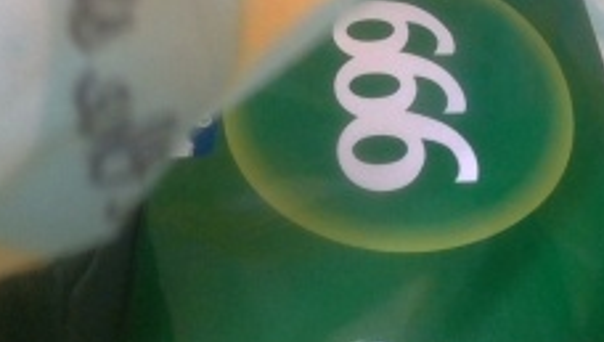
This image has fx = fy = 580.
**Question:** what's the real distance pixel x=554, y=237 to the green box at x=409, y=224
Use millimeters.
**Answer:** 20 millimetres

**Question:** What depth does the camera see pixel x=237, y=274 at?
A: 75 millimetres B: 124 millimetres
**Answer:** A: 75 millimetres

**Question:** What is the depth value of the green box at x=409, y=224?
A: 19 millimetres B: 77 millimetres C: 38 millimetres
**Answer:** B: 77 millimetres

**Question:** Is pixel x=401, y=99 at less than 40 millimetres from the camera?
A: No B: Yes
**Answer:** A: No

